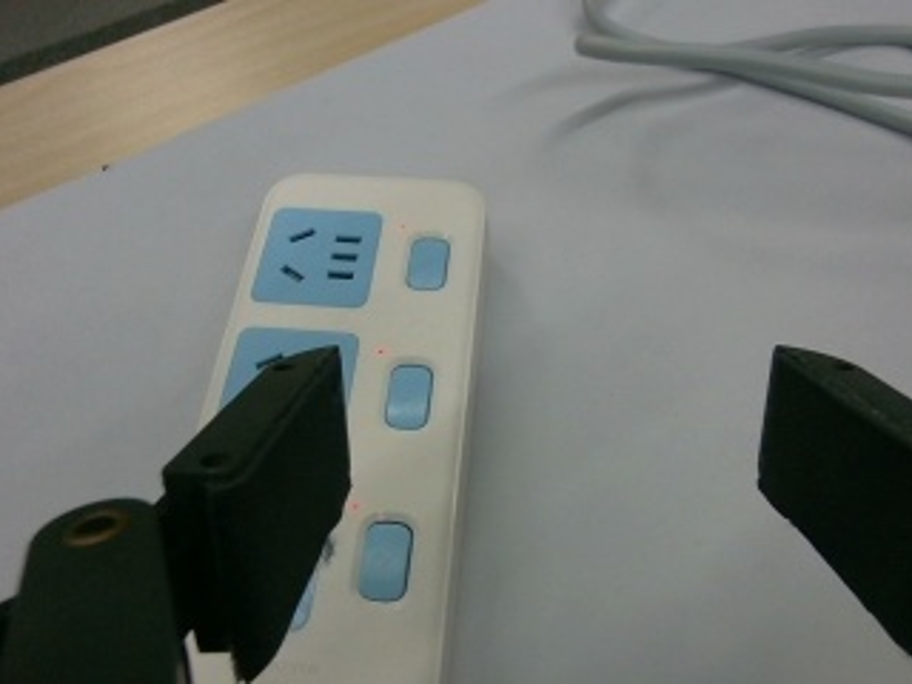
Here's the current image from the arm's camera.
Which of the blue switch at (x=389, y=534) or the power strip at (x=363, y=275) would a wiper moving downward from the image's top border reach sooner? -> the power strip
A caption banner slides in from one edge of the photo. From which edge, top or bottom, must it come to cover the power strip at (x=363, y=275) before the blue switch at (x=389, y=534)? -> top
